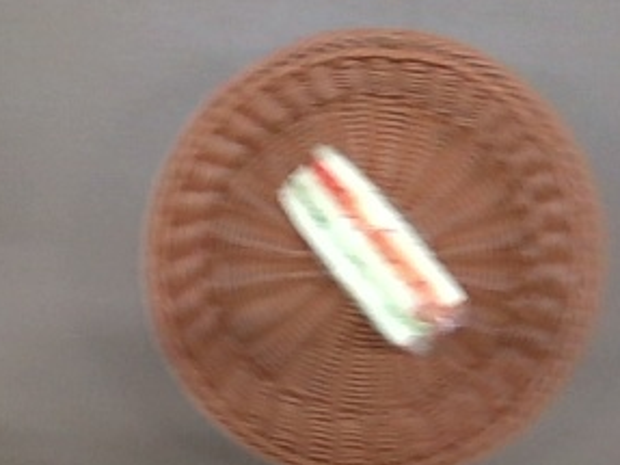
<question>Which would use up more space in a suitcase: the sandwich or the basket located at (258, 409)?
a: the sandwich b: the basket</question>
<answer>b</answer>
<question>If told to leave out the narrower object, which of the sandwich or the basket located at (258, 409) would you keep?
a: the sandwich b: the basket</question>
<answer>b</answer>
